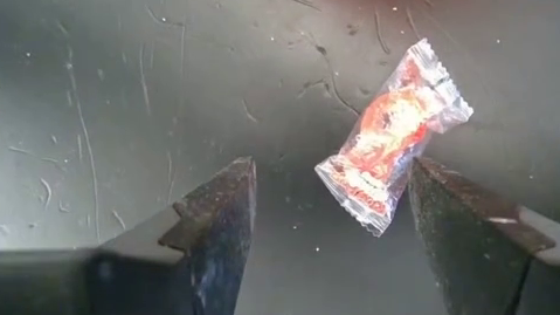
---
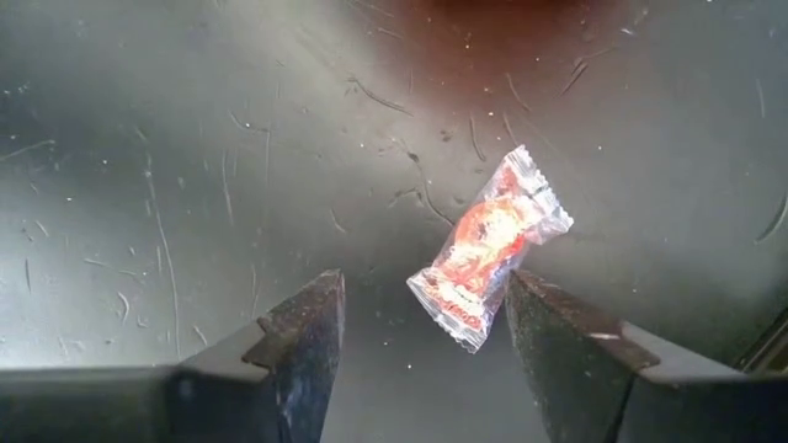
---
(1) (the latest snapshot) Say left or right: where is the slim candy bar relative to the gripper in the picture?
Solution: right
